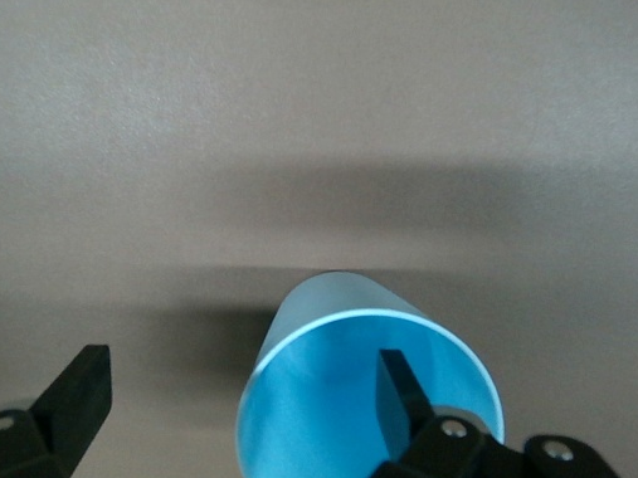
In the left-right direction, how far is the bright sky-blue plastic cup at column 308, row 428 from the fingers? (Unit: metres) Right: 0.024 metres.
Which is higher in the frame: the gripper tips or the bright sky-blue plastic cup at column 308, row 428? The gripper tips.
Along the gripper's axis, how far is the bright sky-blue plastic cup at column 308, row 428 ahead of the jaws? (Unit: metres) Around 0.023 metres.
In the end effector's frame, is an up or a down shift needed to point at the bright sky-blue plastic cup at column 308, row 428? Down.
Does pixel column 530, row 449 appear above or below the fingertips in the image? Below.
